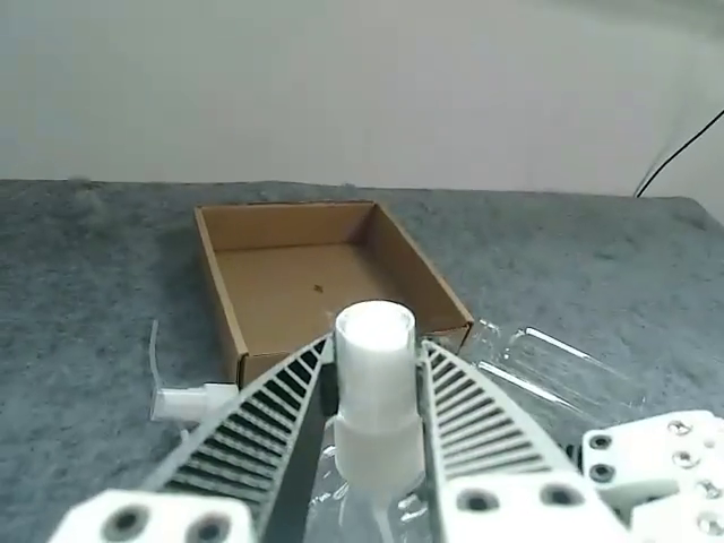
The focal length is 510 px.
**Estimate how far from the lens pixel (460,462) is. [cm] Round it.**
9 centimetres.

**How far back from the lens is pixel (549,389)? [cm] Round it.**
40 centimetres.

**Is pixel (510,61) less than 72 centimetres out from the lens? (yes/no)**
Yes.

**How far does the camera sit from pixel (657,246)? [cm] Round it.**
62 centimetres.

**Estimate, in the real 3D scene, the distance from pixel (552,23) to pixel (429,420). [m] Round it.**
0.56 metres.

